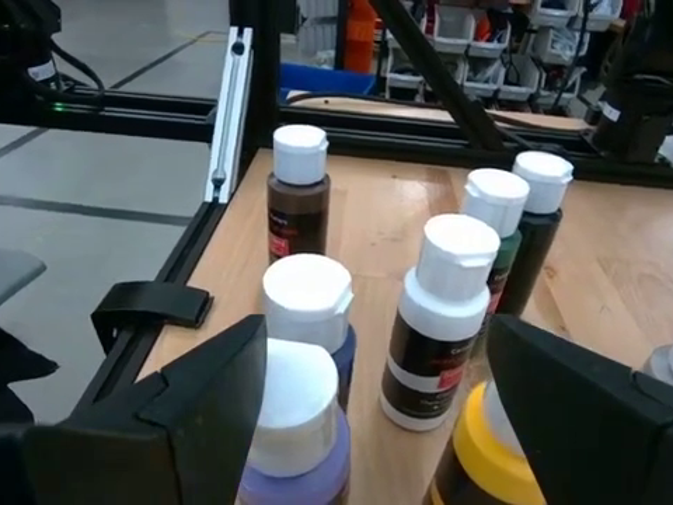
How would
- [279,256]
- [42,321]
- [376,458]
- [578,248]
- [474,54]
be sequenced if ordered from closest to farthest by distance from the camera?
[376,458] < [279,256] < [578,248] < [42,321] < [474,54]

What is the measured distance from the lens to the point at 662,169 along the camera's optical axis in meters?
0.421

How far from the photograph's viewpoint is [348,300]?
13.5 cm

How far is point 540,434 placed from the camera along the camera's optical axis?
0.085m

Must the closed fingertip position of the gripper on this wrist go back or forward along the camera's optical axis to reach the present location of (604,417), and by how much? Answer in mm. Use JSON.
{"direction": "back", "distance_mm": 42}

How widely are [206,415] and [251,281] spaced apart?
0.709ft

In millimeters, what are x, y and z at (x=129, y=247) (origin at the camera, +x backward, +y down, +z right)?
(-1569, -17, -718)

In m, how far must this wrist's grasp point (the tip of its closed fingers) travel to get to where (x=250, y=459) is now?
0.043

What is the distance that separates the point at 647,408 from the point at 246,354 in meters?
0.065

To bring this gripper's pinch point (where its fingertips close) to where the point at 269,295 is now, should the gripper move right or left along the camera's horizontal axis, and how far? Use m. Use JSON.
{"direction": "left", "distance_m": 0.028}

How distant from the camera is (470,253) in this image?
0.155 metres

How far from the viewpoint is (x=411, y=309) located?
172 mm

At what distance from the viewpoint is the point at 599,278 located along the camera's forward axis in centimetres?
31.0

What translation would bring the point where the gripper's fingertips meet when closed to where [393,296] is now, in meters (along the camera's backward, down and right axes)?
(-0.172, 0.008, 0.026)

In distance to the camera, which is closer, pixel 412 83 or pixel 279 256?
pixel 279 256

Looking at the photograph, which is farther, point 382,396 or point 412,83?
point 412,83

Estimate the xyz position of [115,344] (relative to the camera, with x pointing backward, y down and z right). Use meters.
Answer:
(-0.235, 0.048, -0.115)

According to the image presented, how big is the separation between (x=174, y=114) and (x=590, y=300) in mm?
397

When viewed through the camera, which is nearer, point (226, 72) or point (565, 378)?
point (565, 378)

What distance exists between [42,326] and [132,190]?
0.792 metres

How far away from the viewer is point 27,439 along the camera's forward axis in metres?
0.035

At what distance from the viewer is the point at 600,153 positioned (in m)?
0.436

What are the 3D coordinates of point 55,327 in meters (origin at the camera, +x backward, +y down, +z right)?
(-1.244, 0.208, -0.779)

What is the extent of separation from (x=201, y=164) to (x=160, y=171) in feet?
0.606

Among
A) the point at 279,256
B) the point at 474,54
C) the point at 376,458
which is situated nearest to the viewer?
the point at 376,458

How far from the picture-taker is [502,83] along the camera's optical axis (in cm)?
189.0
